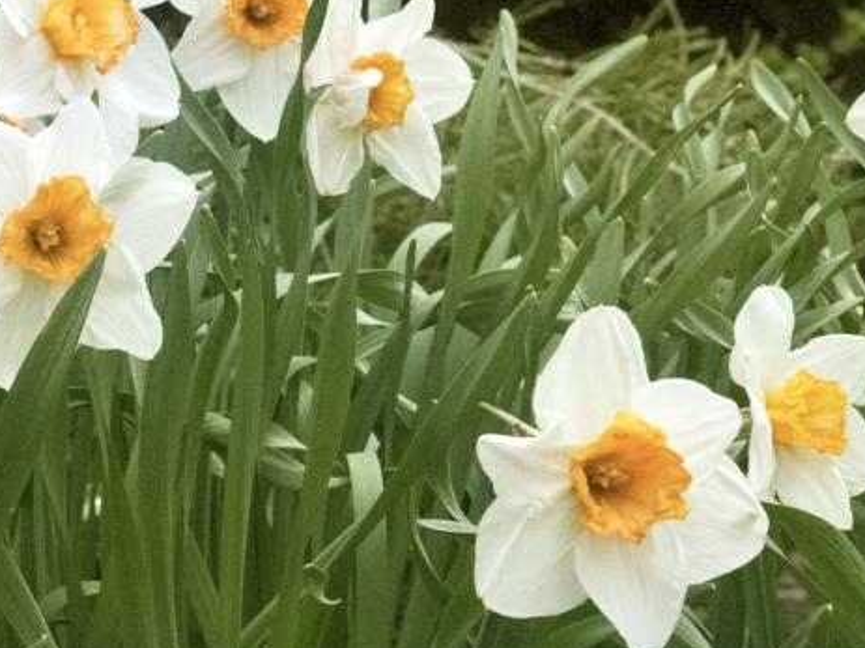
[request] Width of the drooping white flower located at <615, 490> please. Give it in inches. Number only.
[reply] 2.9
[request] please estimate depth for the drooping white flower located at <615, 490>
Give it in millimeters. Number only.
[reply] 800
